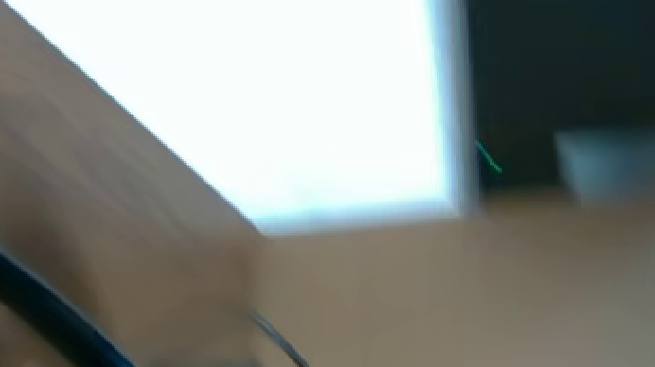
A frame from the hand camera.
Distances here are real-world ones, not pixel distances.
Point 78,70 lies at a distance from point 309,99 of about 27 cm.
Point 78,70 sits 63 cm from the camera.
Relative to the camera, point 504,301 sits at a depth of 101 cm.
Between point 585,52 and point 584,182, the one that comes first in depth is point 585,52.
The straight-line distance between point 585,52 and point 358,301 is 50 cm.
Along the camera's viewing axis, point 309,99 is 74 cm out.
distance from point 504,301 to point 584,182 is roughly 23 cm
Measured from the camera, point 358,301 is 106 cm away.
